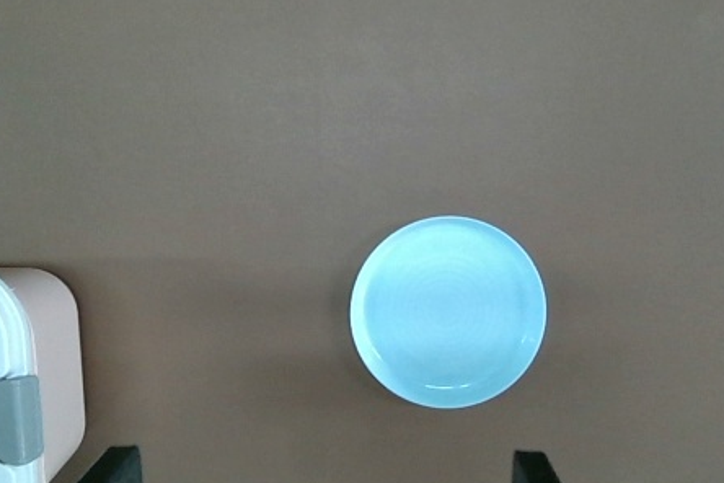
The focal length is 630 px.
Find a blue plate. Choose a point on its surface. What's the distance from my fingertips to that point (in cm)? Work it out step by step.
Where the fingertips would meet: at (332, 465), depth ~ 16.4 cm
Blue plate: at (447, 315), depth ~ 61.0 cm
Ahead = object depth - fingertip depth = 61.0 - 16.4 = 44.6 cm
Right of the fingertips ~ 8.2 cm
Down from the fingertips ~ 1.7 cm
Total distance = sqrt(ahead**2 + right**2 + down**2) = sqrt(44.6**2 + 8.2**2 + 1.7**2) = 45.4 cm
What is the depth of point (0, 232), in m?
0.616
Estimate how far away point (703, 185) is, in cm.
61.1
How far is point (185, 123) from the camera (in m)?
0.609
